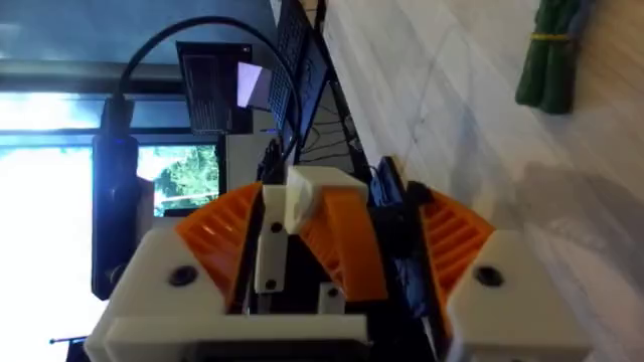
Which is at less depth: the spot at pixel (602,59) or the spot at pixel (65,158)? spot at pixel (602,59)
Is the spot at pixel (424,140) further away from the camera than the spot at pixel (103,262)? Answer yes or no. yes
How far into the scene is the spot at pixel (69,280), counting from the camera? (in m) Just the number. 2.87
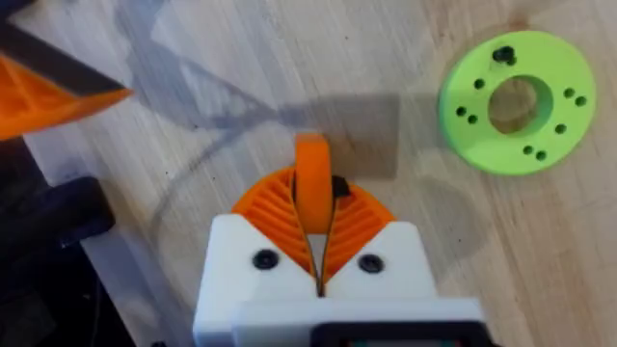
Which is at less depth: the spot at pixel (275,220) or the spot at pixel (430,151)? spot at pixel (275,220)
Is the spot at pixel (576,101) further away from the camera than the spot at pixel (147,50)? Answer yes or no. no
How far into the scene is the spot at pixel (489,162), counting from the camera? (in m) Just the number. 0.22
